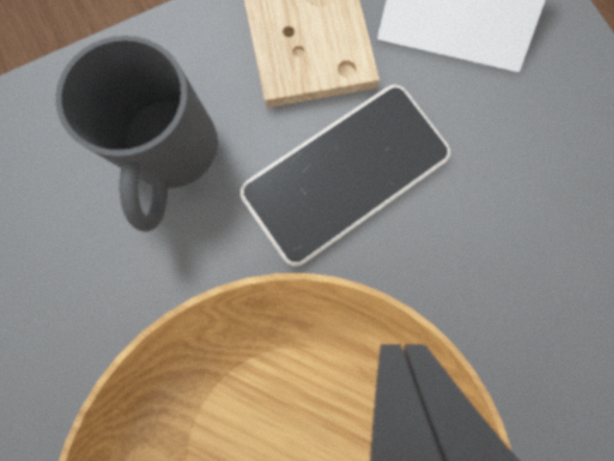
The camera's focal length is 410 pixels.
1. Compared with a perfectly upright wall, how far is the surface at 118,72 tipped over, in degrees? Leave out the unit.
0
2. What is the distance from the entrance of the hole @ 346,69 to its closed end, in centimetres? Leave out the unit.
0.7
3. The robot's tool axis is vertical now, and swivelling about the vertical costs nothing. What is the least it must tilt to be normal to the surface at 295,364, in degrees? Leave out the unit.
0
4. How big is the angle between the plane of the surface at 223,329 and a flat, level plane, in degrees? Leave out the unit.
43
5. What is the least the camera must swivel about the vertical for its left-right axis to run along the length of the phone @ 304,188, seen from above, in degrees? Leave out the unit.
35
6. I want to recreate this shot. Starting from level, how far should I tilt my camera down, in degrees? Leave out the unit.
84
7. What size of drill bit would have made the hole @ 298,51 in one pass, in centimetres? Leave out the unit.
0.9
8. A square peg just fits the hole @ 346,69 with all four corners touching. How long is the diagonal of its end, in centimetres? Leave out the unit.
1.5
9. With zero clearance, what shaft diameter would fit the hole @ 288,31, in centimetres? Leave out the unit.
1.0
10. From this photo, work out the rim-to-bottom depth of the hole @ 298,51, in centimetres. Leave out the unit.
0.5
